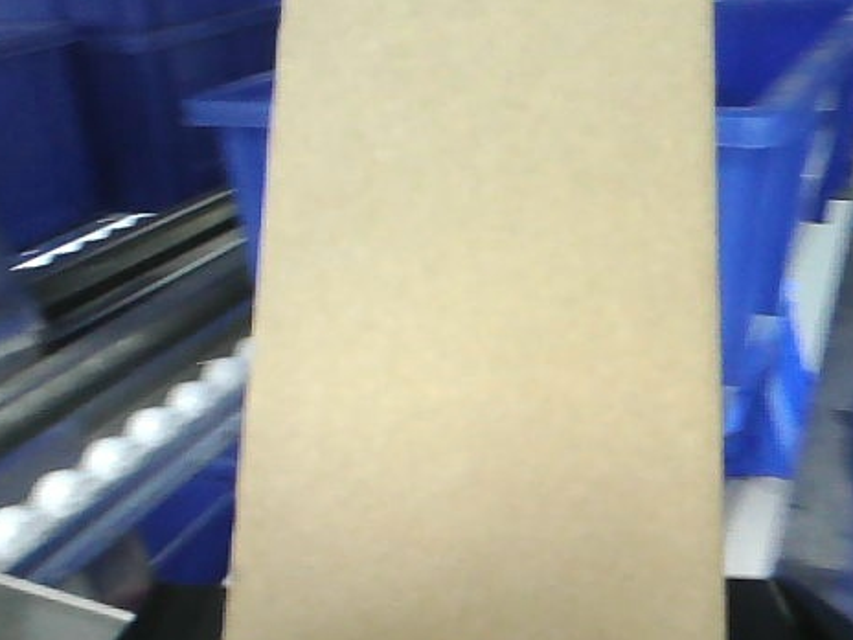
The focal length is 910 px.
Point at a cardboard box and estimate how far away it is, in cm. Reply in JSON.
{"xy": [478, 352], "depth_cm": 8.8}
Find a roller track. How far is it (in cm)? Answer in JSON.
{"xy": [96, 460], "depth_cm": 52.5}
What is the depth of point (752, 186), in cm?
43.6
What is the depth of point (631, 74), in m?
0.093
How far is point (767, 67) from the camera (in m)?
0.809
